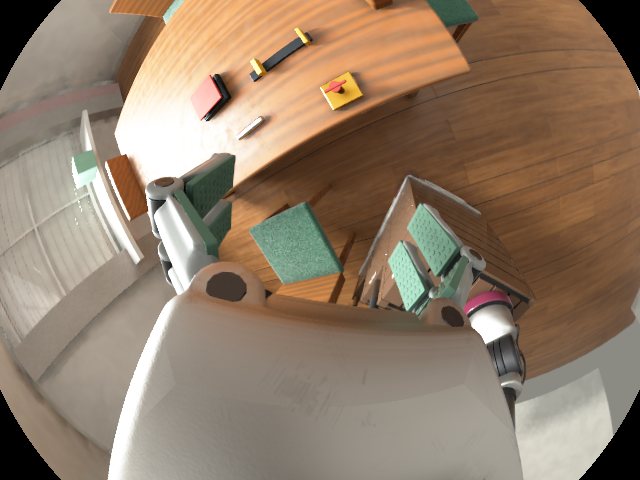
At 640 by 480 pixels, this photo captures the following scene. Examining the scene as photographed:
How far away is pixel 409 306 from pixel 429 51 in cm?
58.9

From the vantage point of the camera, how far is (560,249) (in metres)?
0.896

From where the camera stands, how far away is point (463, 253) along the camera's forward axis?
0.084m

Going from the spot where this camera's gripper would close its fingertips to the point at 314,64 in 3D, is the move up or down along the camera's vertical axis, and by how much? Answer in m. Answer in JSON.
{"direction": "up", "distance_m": 0.458}

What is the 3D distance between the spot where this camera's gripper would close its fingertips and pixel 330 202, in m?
1.338

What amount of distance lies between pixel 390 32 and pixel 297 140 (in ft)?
1.351

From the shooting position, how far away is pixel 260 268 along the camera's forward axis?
79.93 inches

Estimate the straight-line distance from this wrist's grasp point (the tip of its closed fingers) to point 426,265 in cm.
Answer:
46.5

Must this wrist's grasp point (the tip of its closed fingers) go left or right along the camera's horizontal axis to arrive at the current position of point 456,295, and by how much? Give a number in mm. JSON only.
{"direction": "right", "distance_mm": 45}

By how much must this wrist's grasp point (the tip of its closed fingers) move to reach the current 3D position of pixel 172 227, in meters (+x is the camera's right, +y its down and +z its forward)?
(-0.046, 0.012, -0.075)

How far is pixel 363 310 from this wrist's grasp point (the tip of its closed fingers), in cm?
8.7

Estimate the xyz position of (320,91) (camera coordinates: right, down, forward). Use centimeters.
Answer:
(0.1, -39.9, 47.6)

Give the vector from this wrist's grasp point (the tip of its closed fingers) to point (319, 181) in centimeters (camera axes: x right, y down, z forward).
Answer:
(-0.5, -37.7, 126.5)

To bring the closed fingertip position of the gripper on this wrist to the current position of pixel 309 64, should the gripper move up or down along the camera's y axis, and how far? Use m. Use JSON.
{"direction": "up", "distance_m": 0.462}

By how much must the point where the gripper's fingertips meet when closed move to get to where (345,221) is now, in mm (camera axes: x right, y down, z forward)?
(176, -113, 1347)

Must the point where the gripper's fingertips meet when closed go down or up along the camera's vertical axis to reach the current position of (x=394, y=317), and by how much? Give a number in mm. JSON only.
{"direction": "down", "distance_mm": 35}

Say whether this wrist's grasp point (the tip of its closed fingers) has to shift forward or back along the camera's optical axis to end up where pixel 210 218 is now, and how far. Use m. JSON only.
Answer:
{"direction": "back", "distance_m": 0.026}

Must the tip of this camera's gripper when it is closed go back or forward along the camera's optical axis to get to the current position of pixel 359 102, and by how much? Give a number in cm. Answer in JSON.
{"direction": "forward", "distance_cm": 33.4}

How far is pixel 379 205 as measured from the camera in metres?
1.334

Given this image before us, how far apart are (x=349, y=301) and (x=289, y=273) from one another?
0.812 metres
